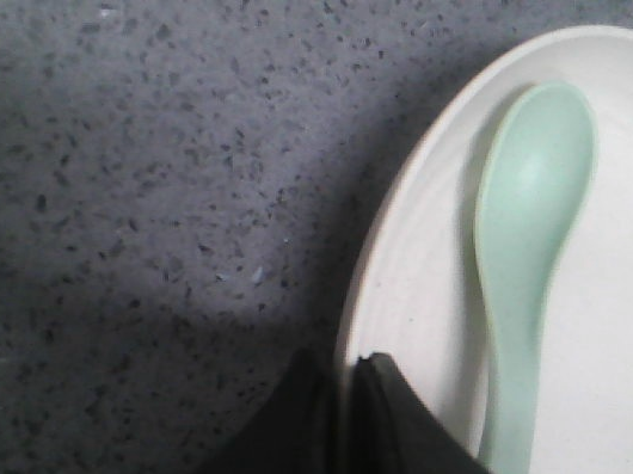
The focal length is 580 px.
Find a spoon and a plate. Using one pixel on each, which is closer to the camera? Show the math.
Spoon: at (539, 164), depth ≈ 17.6 cm
Plate: at (616, 351), depth ≈ 19.9 cm
Compare the depths: 17.6 < 19.9
Answer: spoon
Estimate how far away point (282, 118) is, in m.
0.149
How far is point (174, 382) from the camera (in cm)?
12.7
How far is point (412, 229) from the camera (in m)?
0.155
